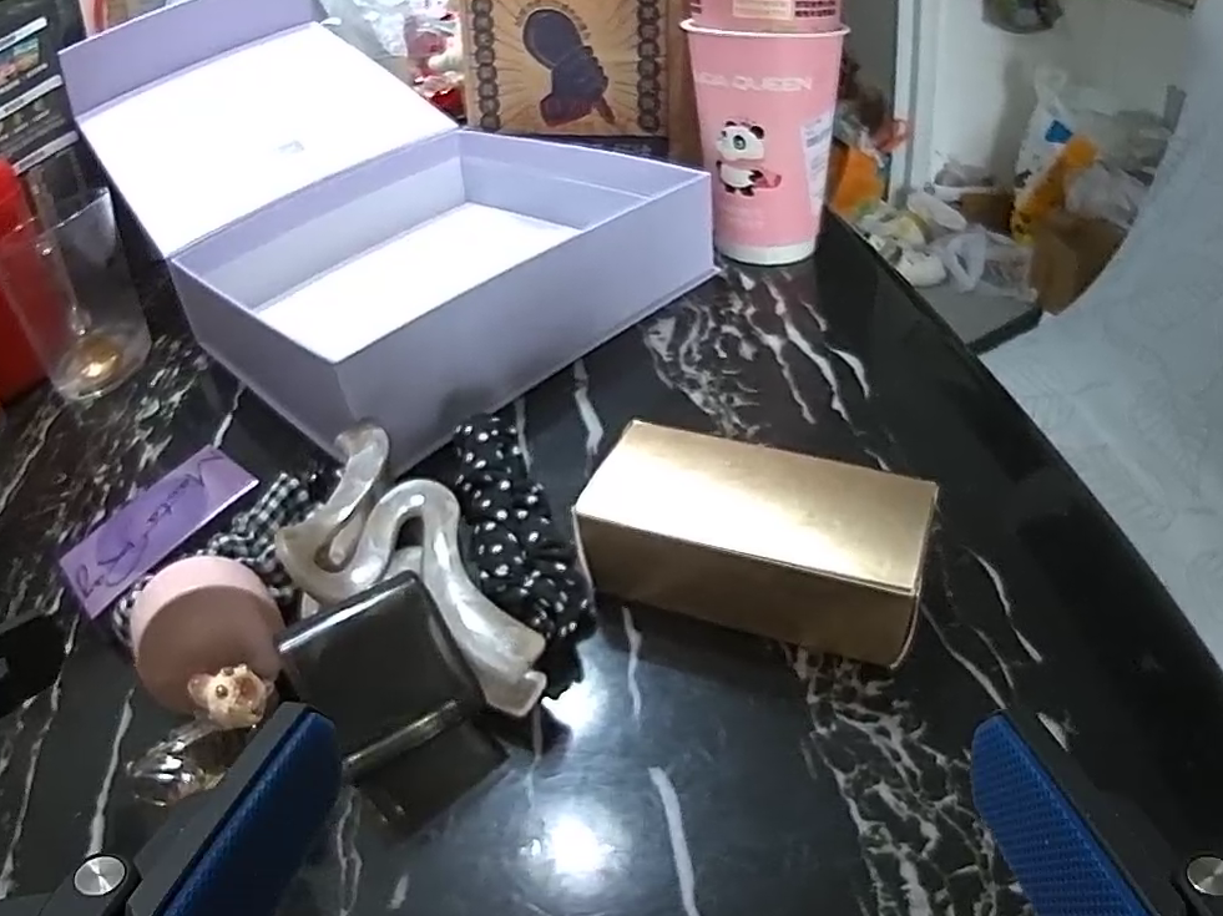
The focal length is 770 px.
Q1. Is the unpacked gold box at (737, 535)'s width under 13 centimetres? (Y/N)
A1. Y

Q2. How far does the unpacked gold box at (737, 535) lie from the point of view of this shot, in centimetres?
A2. Approx. 20.7 centimetres

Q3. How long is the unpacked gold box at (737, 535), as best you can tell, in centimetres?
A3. Approx. 9.8 centimetres

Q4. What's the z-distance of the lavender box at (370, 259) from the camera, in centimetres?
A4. Approx. 44.6 centimetres

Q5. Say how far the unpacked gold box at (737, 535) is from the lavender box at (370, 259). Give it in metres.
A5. Approx. 0.349 metres

